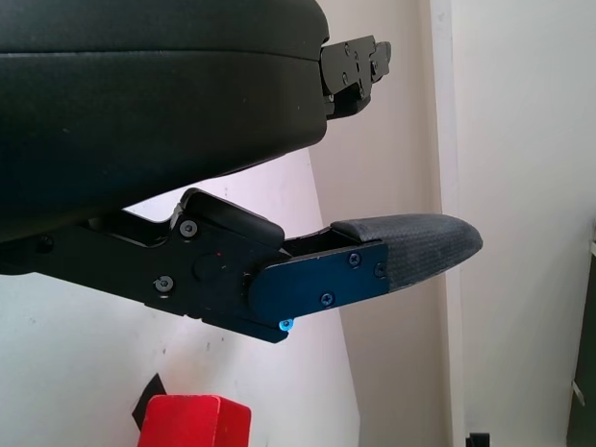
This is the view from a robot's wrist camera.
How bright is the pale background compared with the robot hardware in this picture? The background is brightly lit, while the robot hardware looks dark against it.
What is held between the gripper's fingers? Nothing, it's empty
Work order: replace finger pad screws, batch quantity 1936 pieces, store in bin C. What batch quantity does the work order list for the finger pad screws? The work order lists a batch quantity of 1936 pieces.
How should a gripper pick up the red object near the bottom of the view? Open the fingers around opposite flat sides, then close gently until it is held firmly.
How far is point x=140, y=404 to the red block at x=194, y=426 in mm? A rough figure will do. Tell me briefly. About 41 millimeters, straight-line.
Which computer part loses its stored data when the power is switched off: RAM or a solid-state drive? RAM
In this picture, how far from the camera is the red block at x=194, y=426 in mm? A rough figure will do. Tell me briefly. Its depth is about 187 millimeters.
